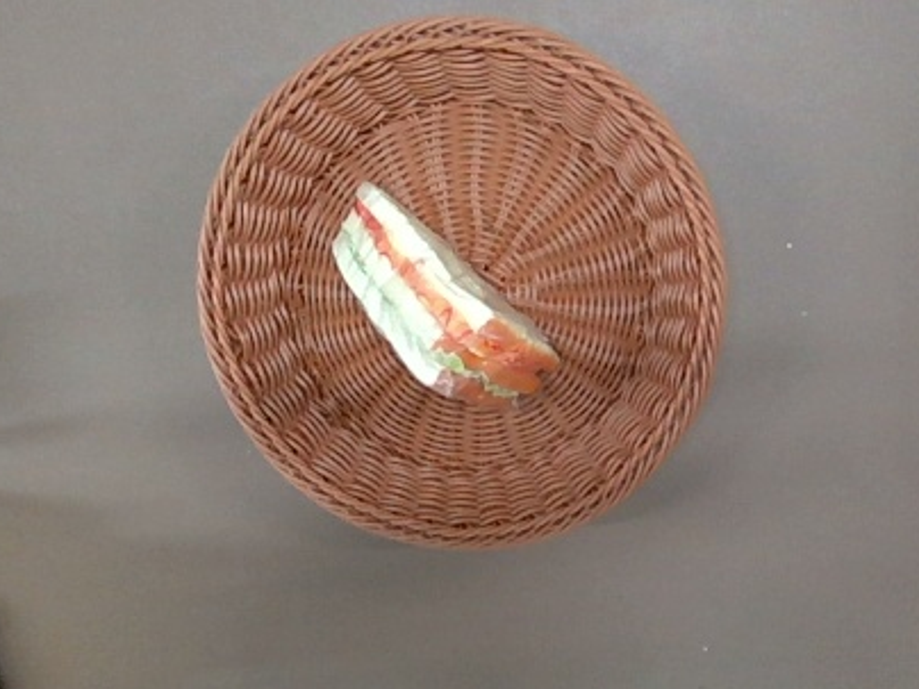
- Planning a pinch grasp on the basket at (287, 424): how wide is it (centimetres)? No need to be exact. Answer in JSON.
- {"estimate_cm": 29}
- If you stretched a string from the basket at (287, 424) straight to the sandwich at (440, 299), how long would it be (centimetres)? No need to be exact. Answer in JSON.
- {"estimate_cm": 15}
- Can you tell how far the basket at (287, 424) is from the camera (centimetres)? No need to be exact. Answer in JSON.
- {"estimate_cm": 52}
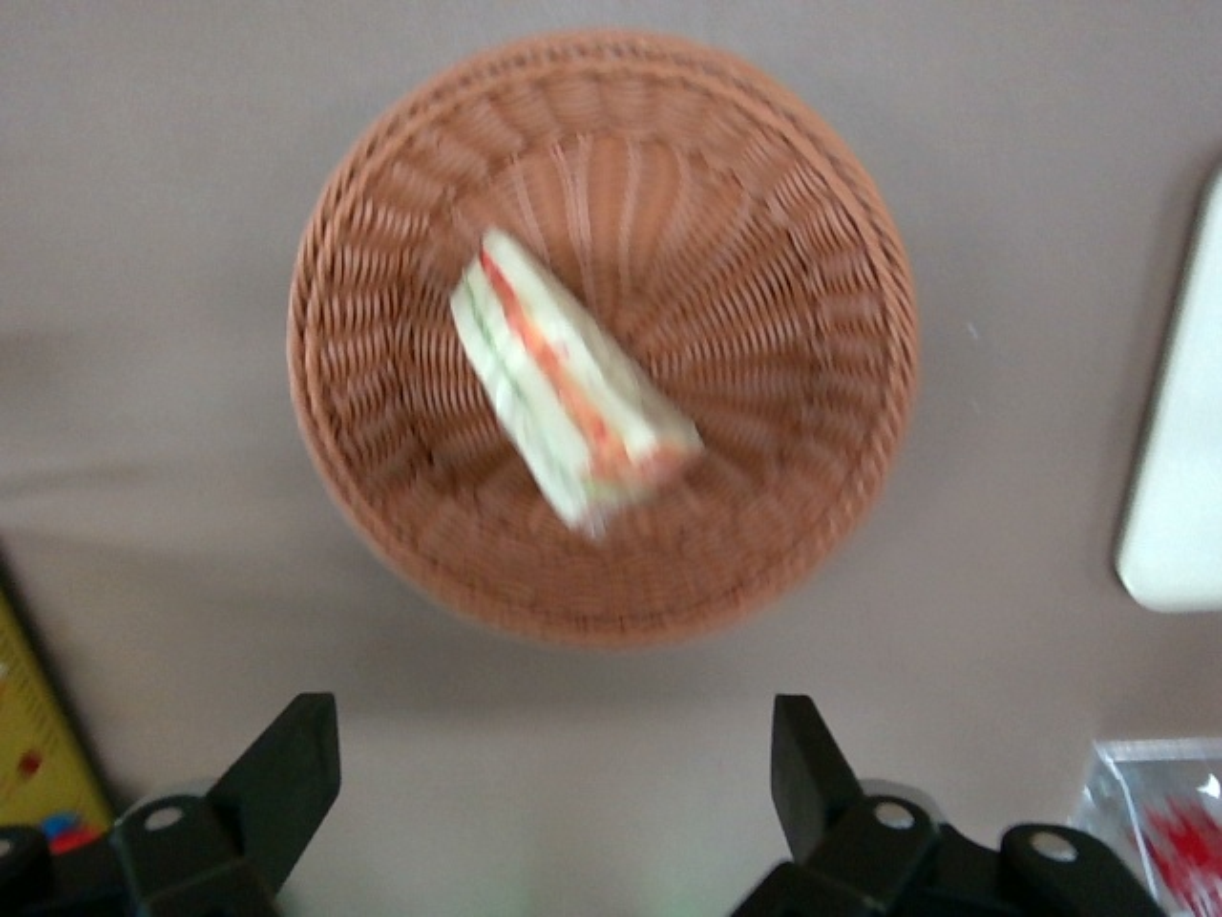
- Planning a pinch grasp on the sandwich at (569, 405): how wide is it (centimetres)? No need to be exact. Answer in JSON.
- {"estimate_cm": 6}
- Can you tell how far the sandwich at (569, 405) is from the camera (centimetres)? No need to be exact. Answer in JSON.
- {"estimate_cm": 30}
